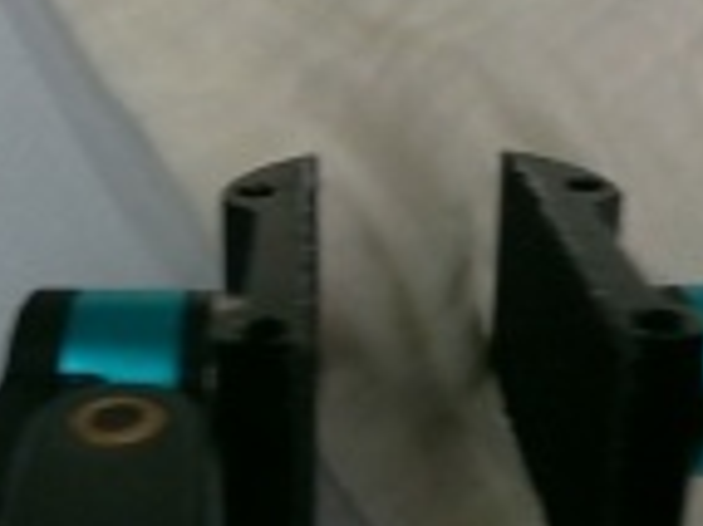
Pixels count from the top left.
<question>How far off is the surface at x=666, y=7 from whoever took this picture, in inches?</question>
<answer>Maybe 5.0 inches.</answer>
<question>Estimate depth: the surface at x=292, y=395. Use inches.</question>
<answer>The surface at x=292, y=395 sits about 2.8 inches away.</answer>
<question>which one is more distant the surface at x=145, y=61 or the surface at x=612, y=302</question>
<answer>The farther one is the surface at x=145, y=61.</answer>
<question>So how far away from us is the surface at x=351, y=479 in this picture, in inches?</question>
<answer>Its depth is about 4.2 inches.</answer>
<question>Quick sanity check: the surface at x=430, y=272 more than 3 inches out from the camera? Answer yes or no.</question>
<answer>yes</answer>
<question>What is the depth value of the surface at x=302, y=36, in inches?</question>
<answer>It's about 5.0 inches away.</answer>
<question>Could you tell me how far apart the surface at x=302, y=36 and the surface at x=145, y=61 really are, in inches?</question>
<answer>Roughly 0.7 inches.</answer>
